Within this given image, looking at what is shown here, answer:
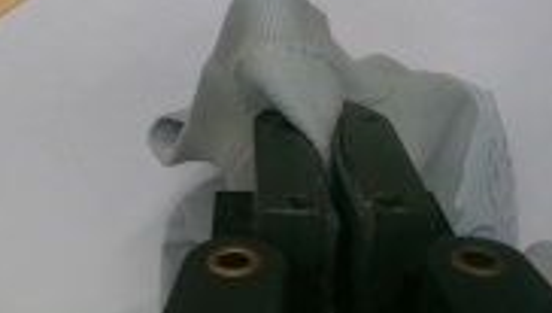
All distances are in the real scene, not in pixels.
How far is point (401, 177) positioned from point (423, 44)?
1.001 feet

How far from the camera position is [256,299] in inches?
2.67

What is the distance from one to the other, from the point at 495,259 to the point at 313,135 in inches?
1.46

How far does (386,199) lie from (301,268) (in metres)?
0.014

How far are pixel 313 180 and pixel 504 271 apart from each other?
0.027 metres

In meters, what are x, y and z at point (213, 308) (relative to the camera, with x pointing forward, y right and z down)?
(0.066, -0.006, 0.015)

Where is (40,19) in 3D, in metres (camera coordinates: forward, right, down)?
(0.389, -0.143, -0.083)

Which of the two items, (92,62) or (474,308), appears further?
(92,62)

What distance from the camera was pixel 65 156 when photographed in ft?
1.204

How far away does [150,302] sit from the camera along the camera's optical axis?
0.345m

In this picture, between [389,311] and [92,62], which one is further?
[92,62]

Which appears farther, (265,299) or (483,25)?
(483,25)

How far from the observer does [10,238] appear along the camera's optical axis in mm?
357

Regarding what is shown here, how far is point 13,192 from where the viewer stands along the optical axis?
36.3cm

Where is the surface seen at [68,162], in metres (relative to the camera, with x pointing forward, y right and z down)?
(0.366, -0.117, 0.003)

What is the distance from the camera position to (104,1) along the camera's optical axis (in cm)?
39.0

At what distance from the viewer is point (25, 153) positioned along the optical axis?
0.368 meters

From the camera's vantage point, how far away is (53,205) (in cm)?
36.0

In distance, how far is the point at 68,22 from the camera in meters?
0.388
